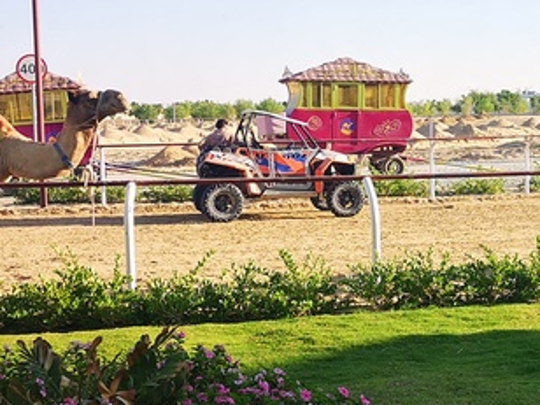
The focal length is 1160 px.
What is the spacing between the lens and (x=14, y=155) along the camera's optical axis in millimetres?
11109

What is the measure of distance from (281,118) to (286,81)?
339 cm

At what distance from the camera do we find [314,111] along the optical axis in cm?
2141

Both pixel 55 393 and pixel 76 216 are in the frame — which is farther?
pixel 76 216

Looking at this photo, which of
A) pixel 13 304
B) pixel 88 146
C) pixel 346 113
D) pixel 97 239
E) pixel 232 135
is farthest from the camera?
pixel 346 113

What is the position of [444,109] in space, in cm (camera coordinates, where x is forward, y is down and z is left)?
(7207, -585, -1093)

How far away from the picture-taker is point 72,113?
1118 cm

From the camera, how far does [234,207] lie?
16.5 meters

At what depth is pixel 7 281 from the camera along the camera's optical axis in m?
11.3

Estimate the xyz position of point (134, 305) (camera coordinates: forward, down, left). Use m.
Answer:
(8.81, 0.76, 0.98)

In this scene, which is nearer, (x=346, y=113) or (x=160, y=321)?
(x=160, y=321)

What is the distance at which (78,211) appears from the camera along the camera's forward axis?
61.7 ft

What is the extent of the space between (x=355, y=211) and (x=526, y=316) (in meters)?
8.87

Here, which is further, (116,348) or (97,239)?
(97,239)

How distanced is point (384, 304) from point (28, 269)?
15.1ft

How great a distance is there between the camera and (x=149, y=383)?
15.9ft

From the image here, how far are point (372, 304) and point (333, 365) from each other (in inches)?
86.6

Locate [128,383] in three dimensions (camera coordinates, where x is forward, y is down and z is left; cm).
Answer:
(491, 74, 57)

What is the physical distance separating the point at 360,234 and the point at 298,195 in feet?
13.3

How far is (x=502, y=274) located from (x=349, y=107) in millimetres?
12548

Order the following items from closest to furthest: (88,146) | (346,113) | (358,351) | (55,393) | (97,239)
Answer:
(55,393) → (358,351) → (88,146) → (97,239) → (346,113)

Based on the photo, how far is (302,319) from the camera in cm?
858

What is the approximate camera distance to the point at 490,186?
21.4 meters
